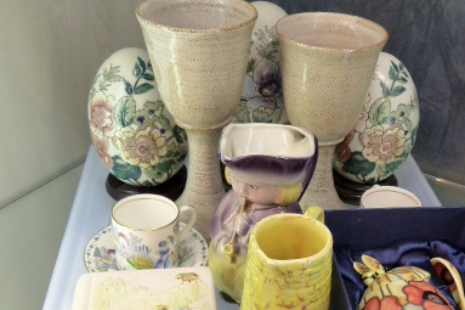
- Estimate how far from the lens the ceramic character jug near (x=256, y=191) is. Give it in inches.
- 21.3 inches
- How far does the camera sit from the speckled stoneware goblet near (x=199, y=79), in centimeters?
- 56.7 centimeters
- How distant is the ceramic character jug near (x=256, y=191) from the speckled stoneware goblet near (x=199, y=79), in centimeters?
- 8.5 centimeters
